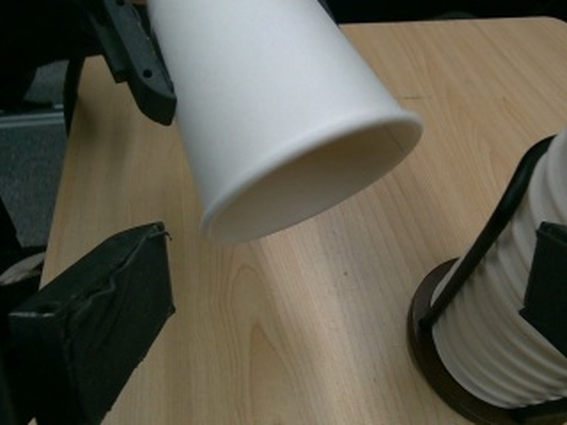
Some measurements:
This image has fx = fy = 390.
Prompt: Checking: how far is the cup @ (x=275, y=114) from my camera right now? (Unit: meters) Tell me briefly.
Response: Measured from the camera, the cup @ (x=275, y=114) is 0.107 meters away.

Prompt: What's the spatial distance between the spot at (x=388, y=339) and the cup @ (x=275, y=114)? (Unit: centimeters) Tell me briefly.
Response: The Euclidean distance from the spot at (x=388, y=339) to the cup @ (x=275, y=114) measures 17.7 centimeters.

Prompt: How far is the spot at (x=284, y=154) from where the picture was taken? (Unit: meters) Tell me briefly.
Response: The camera is separated from the spot at (x=284, y=154) by 0.103 meters.

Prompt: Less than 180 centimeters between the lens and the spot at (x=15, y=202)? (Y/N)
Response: Y

